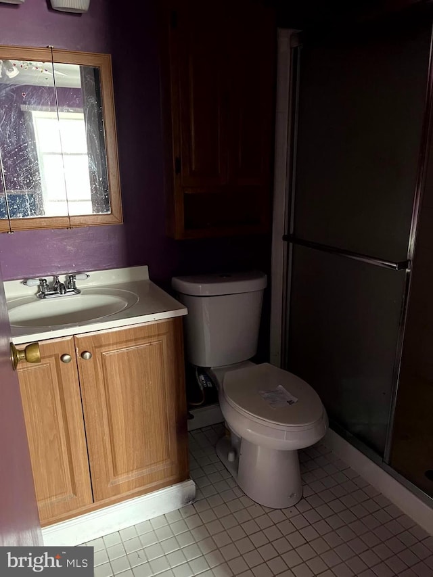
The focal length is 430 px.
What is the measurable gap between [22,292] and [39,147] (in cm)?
56

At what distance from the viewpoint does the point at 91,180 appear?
1.73m

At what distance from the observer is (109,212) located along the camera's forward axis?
5.87ft

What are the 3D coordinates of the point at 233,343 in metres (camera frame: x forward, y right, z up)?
(1.96, 0.08, -0.25)

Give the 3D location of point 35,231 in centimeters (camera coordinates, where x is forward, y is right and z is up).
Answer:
(168, -70, 22)

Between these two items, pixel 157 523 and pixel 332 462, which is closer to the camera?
pixel 157 523

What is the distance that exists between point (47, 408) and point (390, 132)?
1.53 meters

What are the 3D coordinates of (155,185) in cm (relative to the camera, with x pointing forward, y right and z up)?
(186, -26, 44)

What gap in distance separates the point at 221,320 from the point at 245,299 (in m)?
0.14

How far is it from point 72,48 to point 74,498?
5.33ft

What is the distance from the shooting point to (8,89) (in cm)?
153

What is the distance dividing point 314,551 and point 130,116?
1.78 meters

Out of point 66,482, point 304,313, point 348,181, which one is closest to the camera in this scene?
point 66,482

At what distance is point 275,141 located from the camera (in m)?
2.04

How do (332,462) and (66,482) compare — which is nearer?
(66,482)

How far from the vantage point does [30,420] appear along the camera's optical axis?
1379 millimetres

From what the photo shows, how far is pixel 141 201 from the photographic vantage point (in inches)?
72.6

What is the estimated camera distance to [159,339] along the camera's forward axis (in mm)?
1532

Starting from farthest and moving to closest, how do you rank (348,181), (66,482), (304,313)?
1. (304,313)
2. (348,181)
3. (66,482)

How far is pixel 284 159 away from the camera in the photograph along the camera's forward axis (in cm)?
207

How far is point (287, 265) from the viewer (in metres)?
2.19

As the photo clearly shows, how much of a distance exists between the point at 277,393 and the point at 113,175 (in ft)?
3.60
